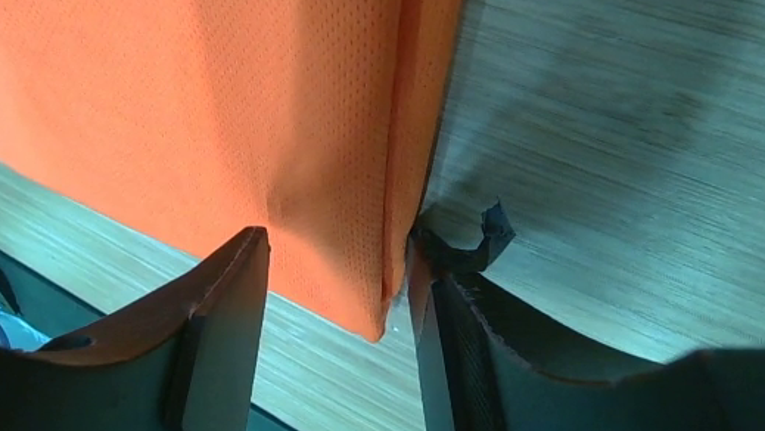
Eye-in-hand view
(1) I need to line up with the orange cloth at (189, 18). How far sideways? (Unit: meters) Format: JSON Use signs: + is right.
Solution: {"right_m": -0.031}
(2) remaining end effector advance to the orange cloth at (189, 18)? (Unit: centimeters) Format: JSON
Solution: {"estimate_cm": 2.3}
